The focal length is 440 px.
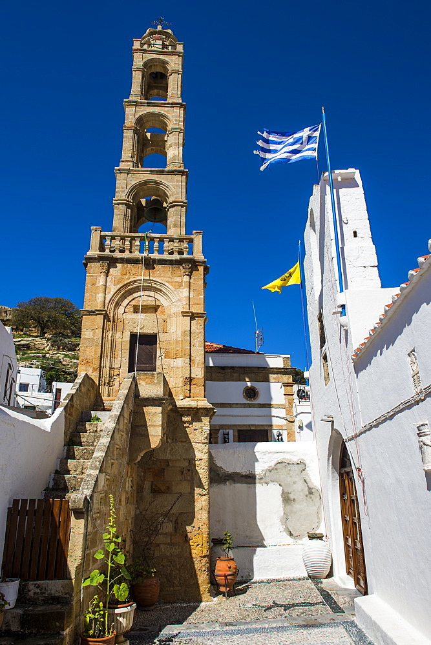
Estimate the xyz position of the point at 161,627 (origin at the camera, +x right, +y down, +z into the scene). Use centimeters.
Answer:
(-85, 481, 692)

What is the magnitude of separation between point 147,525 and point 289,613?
3.26 m

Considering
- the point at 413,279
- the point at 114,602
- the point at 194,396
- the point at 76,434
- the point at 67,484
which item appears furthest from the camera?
the point at 194,396

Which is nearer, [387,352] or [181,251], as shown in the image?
[387,352]

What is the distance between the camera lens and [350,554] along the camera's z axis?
8.59m

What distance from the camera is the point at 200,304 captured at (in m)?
11.1

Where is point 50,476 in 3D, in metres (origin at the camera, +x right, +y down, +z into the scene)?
(-2.64, 2.46, 7.01)

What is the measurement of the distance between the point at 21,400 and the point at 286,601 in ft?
60.0

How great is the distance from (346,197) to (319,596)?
774 centimetres

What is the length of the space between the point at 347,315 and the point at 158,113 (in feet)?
32.2

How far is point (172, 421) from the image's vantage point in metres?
9.90

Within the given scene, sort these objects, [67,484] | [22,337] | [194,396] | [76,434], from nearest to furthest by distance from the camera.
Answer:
[67,484] → [76,434] → [194,396] → [22,337]

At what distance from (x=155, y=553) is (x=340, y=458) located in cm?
431

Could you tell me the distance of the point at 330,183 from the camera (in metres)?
8.42

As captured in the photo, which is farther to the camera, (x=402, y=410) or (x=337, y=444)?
(x=337, y=444)

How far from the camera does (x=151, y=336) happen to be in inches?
435

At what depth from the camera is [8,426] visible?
5.56m

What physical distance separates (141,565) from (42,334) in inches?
1659

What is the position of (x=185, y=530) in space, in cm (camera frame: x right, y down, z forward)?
(-63, 435, 919)

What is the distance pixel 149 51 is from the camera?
1487 cm

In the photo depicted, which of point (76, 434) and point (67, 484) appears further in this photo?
point (76, 434)

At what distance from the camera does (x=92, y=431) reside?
8.61 meters

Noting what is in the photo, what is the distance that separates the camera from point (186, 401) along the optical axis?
33.2 ft
